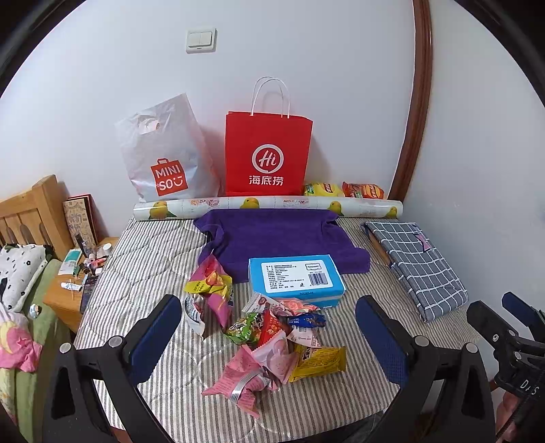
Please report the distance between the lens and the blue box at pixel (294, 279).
33.8 cm
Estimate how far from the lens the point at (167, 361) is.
25.0 cm
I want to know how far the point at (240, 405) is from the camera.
18.7 cm
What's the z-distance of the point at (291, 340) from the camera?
28.3 cm
